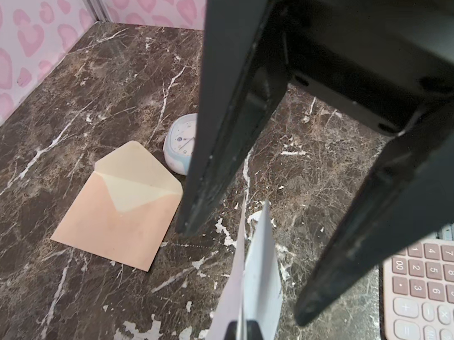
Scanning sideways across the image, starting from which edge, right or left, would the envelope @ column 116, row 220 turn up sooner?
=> Left
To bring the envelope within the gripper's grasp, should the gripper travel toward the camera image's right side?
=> No
